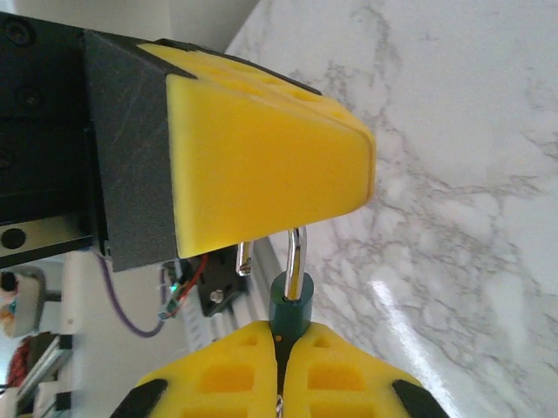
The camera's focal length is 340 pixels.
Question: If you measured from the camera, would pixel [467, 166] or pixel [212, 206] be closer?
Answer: pixel [212, 206]

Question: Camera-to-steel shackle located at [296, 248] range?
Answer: 8.1 centimetres

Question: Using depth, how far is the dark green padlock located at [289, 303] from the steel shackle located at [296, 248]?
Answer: 1.4 centimetres

